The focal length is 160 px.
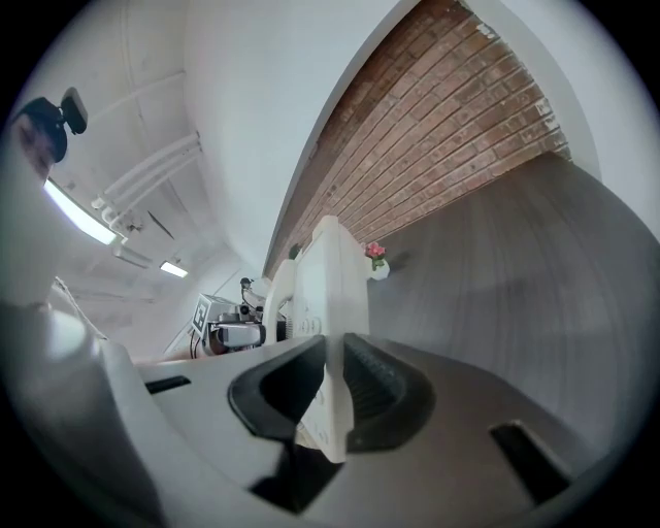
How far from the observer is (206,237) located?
10.490 feet

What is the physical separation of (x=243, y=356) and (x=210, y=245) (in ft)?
16.216

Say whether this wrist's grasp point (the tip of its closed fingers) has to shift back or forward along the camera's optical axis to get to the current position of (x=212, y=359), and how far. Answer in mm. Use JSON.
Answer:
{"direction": "back", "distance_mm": 54}

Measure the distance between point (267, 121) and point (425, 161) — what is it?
2.702 feet

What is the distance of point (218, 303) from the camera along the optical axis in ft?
0.730

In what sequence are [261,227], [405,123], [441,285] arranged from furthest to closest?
[261,227], [405,123], [441,285]

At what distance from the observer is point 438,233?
510mm

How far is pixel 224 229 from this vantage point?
9.922 ft

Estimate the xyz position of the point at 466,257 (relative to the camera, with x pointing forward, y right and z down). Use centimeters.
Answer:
(33.2, 34.0, -0.4)

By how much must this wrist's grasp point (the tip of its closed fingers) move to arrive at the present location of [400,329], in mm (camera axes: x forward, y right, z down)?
(246, 170, 124)

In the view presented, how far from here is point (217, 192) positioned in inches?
69.73

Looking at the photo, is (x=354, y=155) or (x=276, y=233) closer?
(x=354, y=155)

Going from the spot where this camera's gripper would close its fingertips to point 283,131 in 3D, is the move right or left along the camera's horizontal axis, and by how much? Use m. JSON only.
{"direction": "left", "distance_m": 0.263}

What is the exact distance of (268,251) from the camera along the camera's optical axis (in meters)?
2.212

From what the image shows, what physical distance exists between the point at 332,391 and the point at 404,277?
462 millimetres

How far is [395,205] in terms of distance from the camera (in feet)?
2.548

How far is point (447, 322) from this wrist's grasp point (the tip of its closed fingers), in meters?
0.294

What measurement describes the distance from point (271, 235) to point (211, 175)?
1.164 m

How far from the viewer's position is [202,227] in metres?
2.784

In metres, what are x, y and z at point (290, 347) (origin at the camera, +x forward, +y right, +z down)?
(0.083, -0.027, 0.052)

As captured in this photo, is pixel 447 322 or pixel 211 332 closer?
pixel 211 332

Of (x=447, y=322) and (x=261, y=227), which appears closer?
(x=447, y=322)

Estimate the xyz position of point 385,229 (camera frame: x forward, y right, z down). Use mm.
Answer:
(928, 309, -183)

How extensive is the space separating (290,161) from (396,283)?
2.734ft

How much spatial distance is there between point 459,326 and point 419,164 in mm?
642

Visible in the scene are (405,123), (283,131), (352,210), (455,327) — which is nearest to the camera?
(455,327)

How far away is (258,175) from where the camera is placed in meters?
1.030
